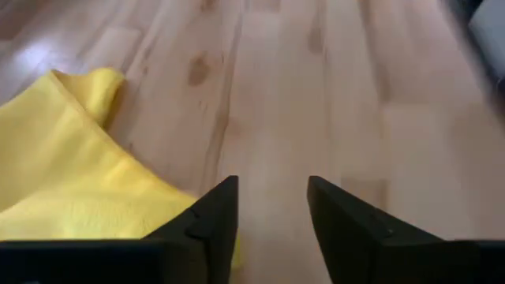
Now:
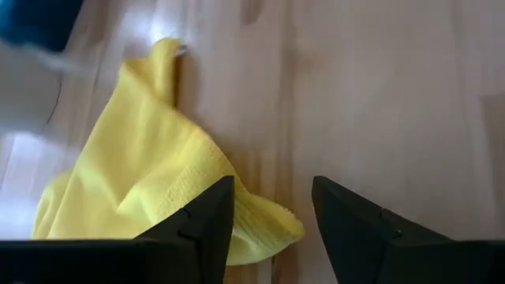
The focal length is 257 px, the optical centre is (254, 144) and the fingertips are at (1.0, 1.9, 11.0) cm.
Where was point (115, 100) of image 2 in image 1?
[25, 100]
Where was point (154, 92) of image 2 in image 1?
[85, 110]
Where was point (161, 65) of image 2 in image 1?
[102, 89]
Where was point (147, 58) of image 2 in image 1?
[81, 77]
